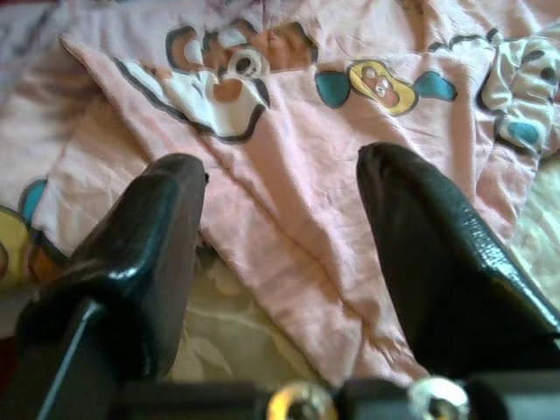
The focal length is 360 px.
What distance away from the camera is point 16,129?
27.0 cm

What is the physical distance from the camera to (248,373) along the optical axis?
0.27 meters

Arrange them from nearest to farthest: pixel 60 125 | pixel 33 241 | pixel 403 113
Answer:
pixel 33 241 < pixel 60 125 < pixel 403 113

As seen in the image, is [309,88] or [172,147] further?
[309,88]

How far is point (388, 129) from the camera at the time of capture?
335mm

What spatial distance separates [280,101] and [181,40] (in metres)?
0.17

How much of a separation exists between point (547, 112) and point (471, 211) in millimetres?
396

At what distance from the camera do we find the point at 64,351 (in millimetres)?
53

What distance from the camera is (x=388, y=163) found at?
0.08m

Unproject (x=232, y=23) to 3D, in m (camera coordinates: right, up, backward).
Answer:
(-0.065, 0.269, -0.512)

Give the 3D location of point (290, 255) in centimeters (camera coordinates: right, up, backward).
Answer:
(1.1, -4.0, -28.0)

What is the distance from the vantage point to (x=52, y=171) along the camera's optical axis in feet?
0.86

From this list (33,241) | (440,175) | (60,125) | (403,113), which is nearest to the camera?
(440,175)

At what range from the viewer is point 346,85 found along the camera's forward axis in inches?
14.51

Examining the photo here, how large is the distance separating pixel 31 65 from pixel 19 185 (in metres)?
0.11

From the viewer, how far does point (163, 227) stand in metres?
0.06

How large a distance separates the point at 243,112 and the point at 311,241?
0.464 feet

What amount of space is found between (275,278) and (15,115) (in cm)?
24.0

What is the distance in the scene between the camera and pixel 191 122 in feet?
1.01

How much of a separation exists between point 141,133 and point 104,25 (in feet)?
0.59

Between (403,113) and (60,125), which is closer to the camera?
(60,125)

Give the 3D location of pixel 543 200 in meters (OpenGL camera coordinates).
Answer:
(0.270, 0.006, -0.349)

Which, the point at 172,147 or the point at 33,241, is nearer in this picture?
the point at 33,241
